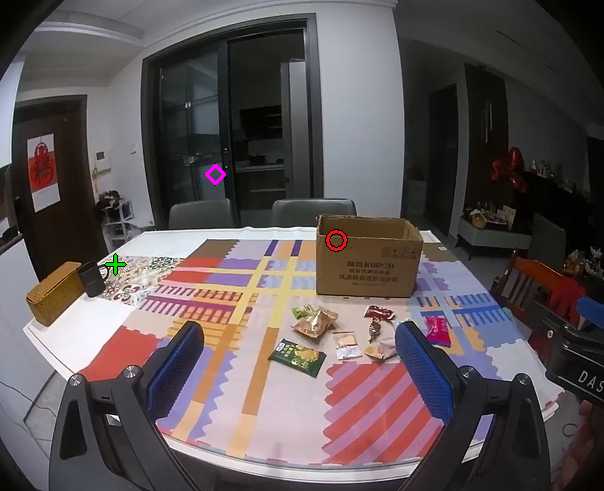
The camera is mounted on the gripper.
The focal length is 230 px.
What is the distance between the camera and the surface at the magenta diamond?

71in.

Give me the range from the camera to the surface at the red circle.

19in.

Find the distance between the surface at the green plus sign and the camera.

29in.

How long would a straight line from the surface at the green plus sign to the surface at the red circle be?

35in.

